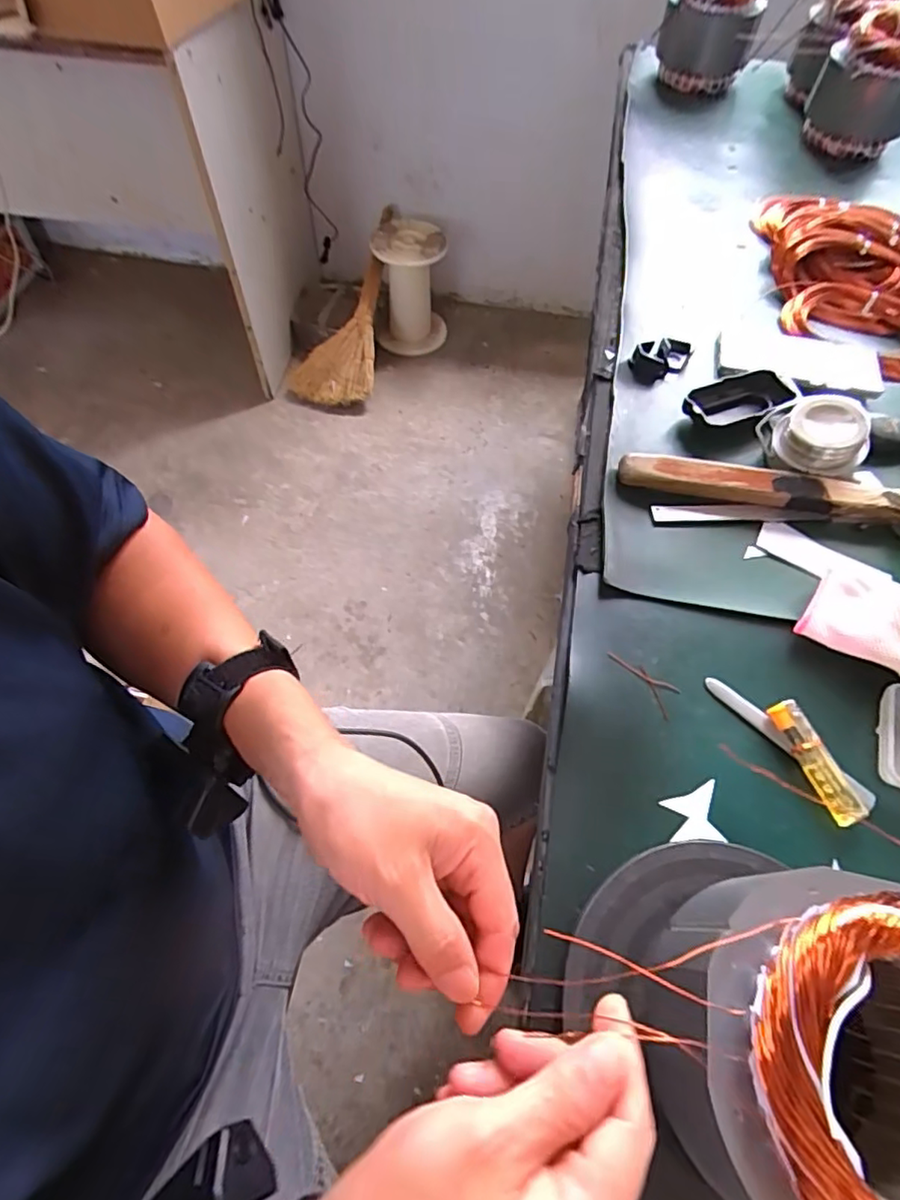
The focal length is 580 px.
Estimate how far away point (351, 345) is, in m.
1.610
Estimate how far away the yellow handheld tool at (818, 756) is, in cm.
41.1
